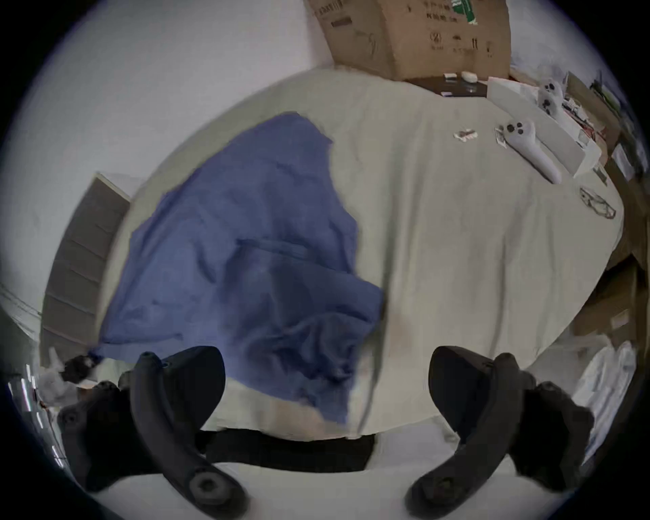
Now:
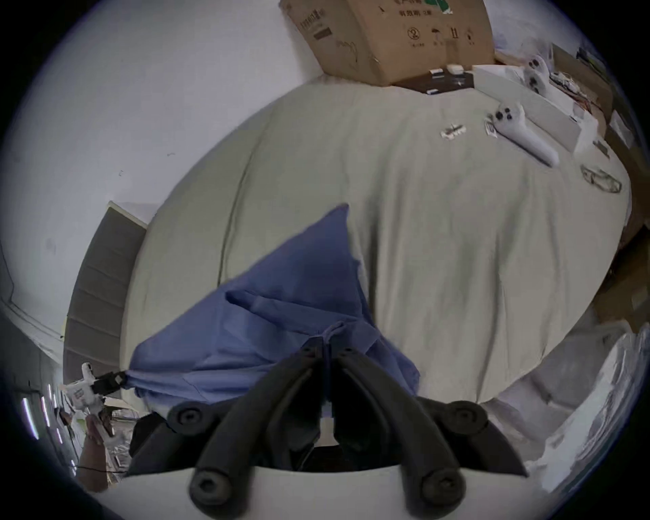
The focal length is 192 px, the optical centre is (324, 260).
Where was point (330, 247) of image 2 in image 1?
[342, 231]
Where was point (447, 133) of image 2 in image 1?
[460, 136]
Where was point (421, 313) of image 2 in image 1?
[434, 303]
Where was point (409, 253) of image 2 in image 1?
[423, 244]
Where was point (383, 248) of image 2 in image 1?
[397, 237]
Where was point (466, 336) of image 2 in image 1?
[474, 327]
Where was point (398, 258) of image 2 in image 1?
[412, 248]
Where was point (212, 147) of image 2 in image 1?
[207, 122]
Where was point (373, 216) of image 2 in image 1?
[388, 204]
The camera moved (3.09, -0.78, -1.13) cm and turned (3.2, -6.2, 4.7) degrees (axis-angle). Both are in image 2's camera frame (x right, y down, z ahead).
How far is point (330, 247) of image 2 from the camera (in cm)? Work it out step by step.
In image 1: (342, 231)
Lens distortion: small
Corrected for the turn = (342, 231) rotated by (-3.2, 6.2, -4.7) degrees = (361, 239)
Parallax in x = 361 - 330 = 31 px
Pixels from centre = 361 - 324 = 37 px
Depth = (focal length · move right - pixels from centre · move ahead) / parallax = (192 · 3.09 - 37 · (-1.13)) / 31 = (593.28 - (-41.81)) / 31 = 635.09 / 31 = 20.5 cm
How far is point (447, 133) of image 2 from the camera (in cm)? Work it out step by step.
In image 1: (460, 136)
Lens distortion: too large to triangulate
Depth ≈ 20.5 cm
